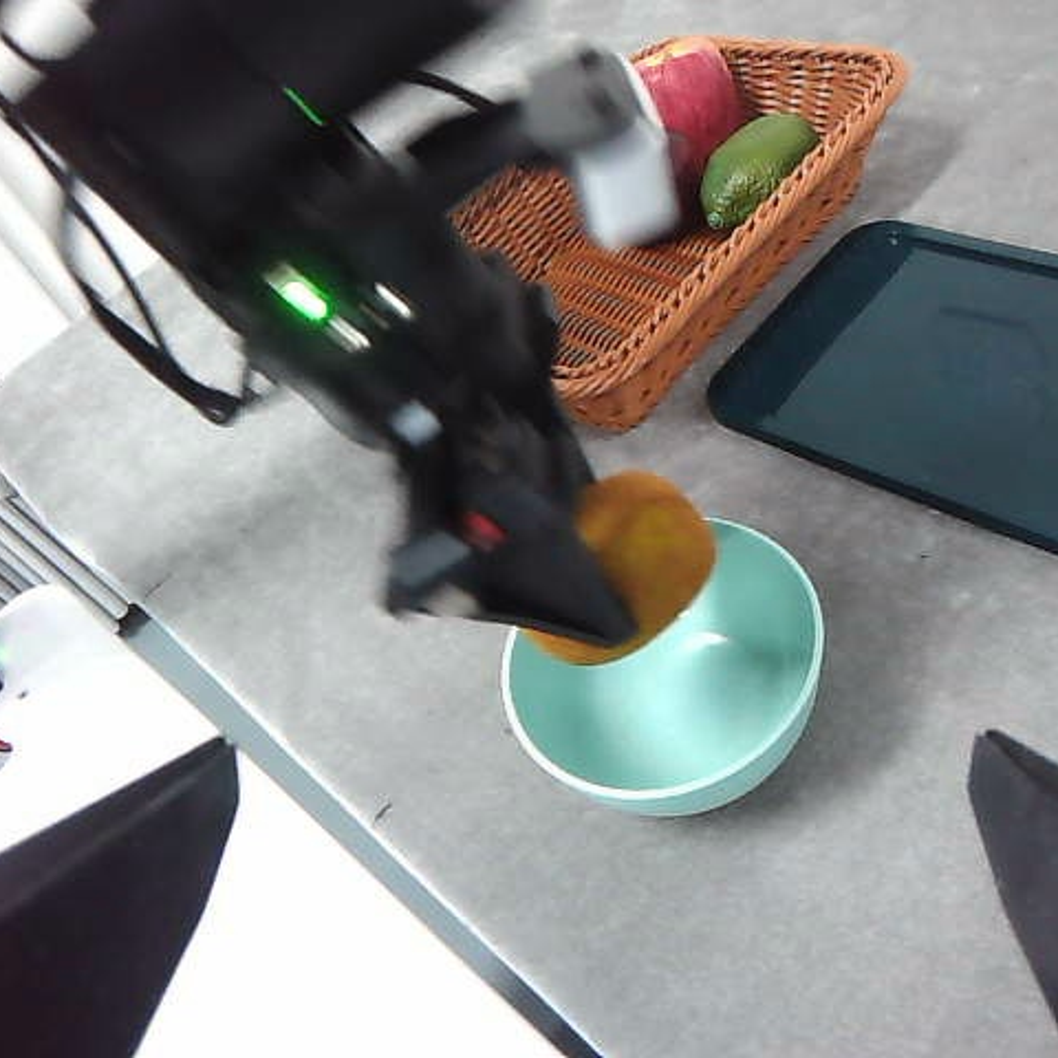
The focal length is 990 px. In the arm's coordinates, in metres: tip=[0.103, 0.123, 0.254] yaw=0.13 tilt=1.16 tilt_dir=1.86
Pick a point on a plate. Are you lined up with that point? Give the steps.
Plate: at (1028, 406)
Spot straight below the gripper: below the image
Gap right in the image ≈ 0.121 m
Gap up in the image ≈ 0.286 m
Image right, in the arm's axes = (cos(yaw), sin(yaw)) = (cos(0.13), sin(0.13)) = (0.992, 0.130)
Image up, in the arm's axes = (-sin(yaw), cos(yaw)) = (-0.130, 0.992)
Move = gap right × image right + gap up × image up = 0.121 × (0.992, 0.130) + 0.286 × (-0.130, 0.992) = (0.083, 0.299) m
Goal = tip + move = (0.103, 0.123) + (0.083, 0.299) = (0.186, 0.422) m
Distance to move = √(0.083² + 0.299²) = 0.310 m
Lined up (within 0.02 m)? 0.310 ≥ 0.02, so no
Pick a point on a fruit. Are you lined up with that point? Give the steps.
Fruit: at (653, 554)
Spot straight below the gripper: below the image
Gap right in the image ≈ -0.026 m
Gap up in the image ≈ 0.146 m
Image right, in the arm's axes = (cos(yaw), sin(yaw)) = (cos(0.13), sin(0.13)) = (0.992, 0.130)
Image up, in the arm's axes = (-sin(yaw), cos(yaw)) = (-0.130, 0.992)
Move = gap right × image right + gap up × image up = -0.026 × (0.992, 0.130) + 0.146 × (-0.130, 0.992) = (-0.045, 0.141) m
Goal = tip + move = (0.103, 0.123) + (-0.045, 0.141) = (0.058, 0.264) m
Distance to move = √((-0.045)² + 0.141²) = 0.148 m
Lined up (within 0.02 m)? 0.148 ≥ 0.02, so no
